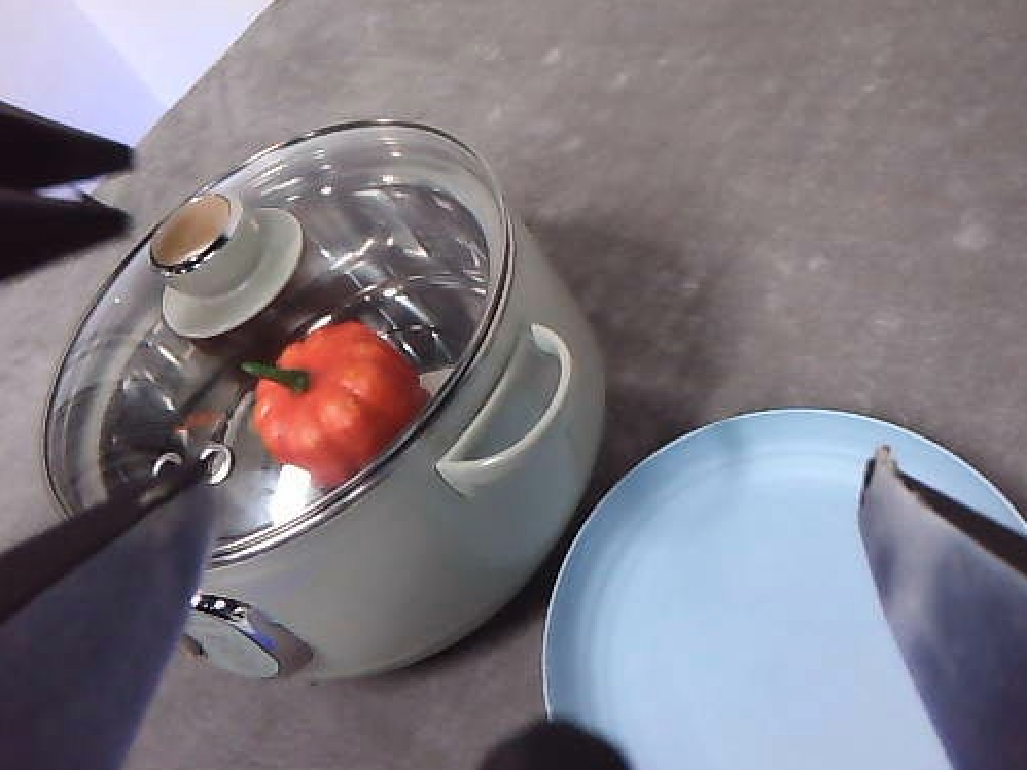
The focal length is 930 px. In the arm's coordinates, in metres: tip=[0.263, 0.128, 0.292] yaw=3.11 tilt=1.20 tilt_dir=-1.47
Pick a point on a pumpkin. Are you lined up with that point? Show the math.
Pumpkin: pixel (336, 398)
Spot straight below the gripper: below the image
Gap right in the image ≈ -0.155 m
Gap up in the image ≈ 0.196 m
Image right, in the arm's axes = (cos(yaw), sin(yaw)) = (cos(3.11), sin(3.11)) = (-1.000, 0.032)
Image up, in the arm's axes = (-sin(yaw), cos(yaw)) = (-0.032, -1.000)
Move = gap right × image right + gap up × image up = -0.155 × (-1.000, 0.032) + 0.196 × (-0.032, -1.000) = (0.149, -0.201) m
New position = tip + move = (0.263, 0.128) + (0.149, -0.201) = (0.412, -0.073) m
Length of the move = √(0.149² + (-0.201)²) = 0.250 m
Lined up (within 0.02 m)? 0.250 ≥ 0.02, so no
